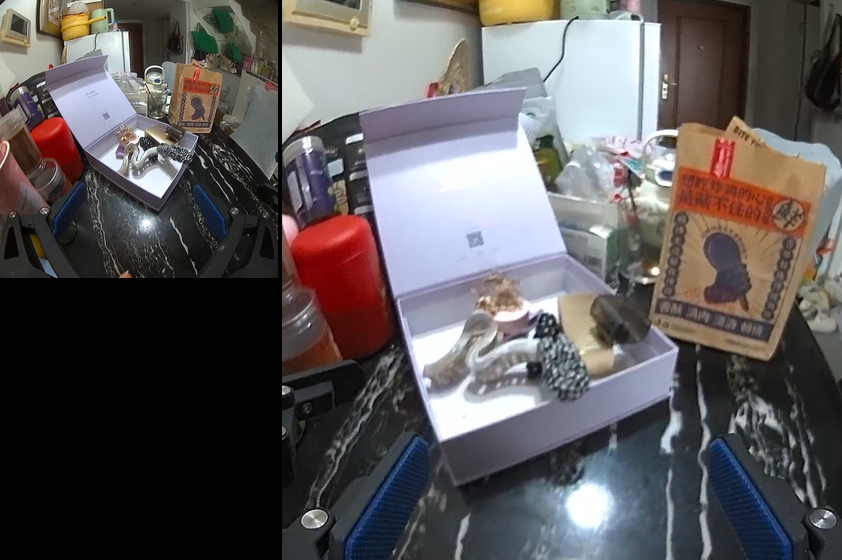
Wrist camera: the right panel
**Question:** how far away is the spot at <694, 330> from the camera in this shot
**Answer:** It's 425 millimetres away.

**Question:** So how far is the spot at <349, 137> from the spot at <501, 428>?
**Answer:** About 436 millimetres apart.

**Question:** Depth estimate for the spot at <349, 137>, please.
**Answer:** About 457 millimetres from the camera.

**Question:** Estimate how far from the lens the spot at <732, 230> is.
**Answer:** Roughly 364 millimetres from the viewpoint.

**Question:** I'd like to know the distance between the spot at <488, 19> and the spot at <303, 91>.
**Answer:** Roughly 688 millimetres in a straight line.

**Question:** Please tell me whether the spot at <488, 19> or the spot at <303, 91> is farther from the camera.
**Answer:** I'd go with the spot at <488, 19>.

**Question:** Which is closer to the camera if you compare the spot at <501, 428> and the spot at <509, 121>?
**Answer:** The spot at <501, 428> is the nearer one.

